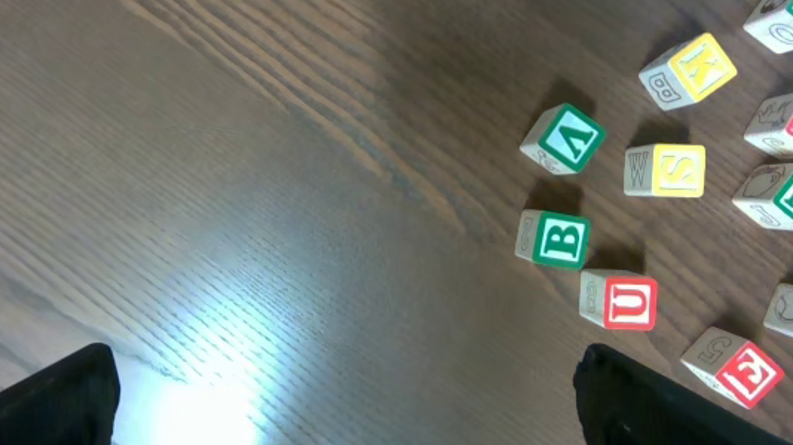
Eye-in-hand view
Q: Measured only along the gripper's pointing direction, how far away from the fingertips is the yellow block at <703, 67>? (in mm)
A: 211 millimeters
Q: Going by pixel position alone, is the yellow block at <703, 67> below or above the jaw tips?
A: above
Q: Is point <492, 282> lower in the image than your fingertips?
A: no
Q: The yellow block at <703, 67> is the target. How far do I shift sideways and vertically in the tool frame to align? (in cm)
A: right by 20.8 centimeters / up by 2.1 centimeters
